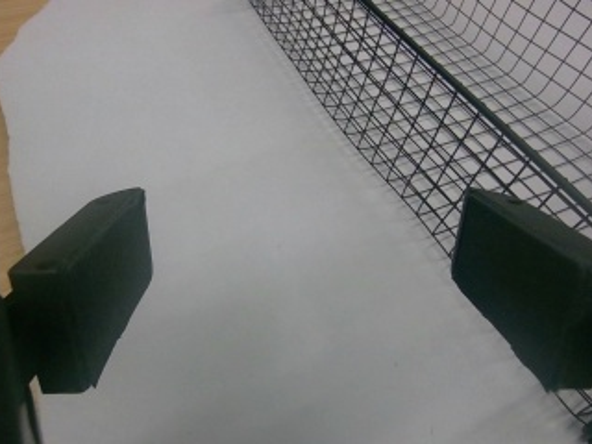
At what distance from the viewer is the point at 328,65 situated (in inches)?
11.38

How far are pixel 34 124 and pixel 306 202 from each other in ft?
0.561

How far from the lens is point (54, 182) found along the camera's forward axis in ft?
0.690

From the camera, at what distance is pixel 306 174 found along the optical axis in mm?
227

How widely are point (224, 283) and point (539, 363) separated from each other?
13.1 centimetres

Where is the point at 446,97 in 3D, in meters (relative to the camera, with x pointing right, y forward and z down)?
(0.101, 0.274, -0.084)

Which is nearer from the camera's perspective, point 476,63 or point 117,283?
point 117,283

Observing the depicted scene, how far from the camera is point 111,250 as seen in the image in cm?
8.0

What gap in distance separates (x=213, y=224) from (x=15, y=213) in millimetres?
102

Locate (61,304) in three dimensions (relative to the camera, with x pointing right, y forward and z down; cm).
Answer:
(-3.9, 6.5, 1.4)

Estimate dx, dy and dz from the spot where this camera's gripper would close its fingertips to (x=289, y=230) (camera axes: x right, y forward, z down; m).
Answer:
(-0.003, 0.097, 0.009)

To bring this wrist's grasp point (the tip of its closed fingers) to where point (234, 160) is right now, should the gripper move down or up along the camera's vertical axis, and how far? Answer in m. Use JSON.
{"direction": "up", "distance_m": 0.031}

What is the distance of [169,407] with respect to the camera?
15.3 cm

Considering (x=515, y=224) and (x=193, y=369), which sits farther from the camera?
(x=193, y=369)

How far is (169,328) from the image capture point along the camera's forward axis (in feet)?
0.560

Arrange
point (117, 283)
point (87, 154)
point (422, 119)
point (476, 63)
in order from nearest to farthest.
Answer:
point (117, 283) < point (87, 154) < point (422, 119) < point (476, 63)

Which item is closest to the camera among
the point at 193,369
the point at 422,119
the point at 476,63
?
the point at 193,369

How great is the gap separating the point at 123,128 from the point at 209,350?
148mm

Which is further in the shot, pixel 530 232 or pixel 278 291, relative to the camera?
pixel 278 291

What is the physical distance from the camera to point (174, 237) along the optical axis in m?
0.197

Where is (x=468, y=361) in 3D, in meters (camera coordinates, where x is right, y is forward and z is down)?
(0.073, 0.173, 0.059)

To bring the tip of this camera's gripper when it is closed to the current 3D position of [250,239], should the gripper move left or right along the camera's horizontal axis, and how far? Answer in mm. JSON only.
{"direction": "left", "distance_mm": 22}

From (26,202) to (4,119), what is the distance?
0.245 feet

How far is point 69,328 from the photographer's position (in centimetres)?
6.7

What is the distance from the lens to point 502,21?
0.307 m

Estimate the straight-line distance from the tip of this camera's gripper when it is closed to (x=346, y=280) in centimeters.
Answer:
9.2

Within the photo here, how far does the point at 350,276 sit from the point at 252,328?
0.052 m
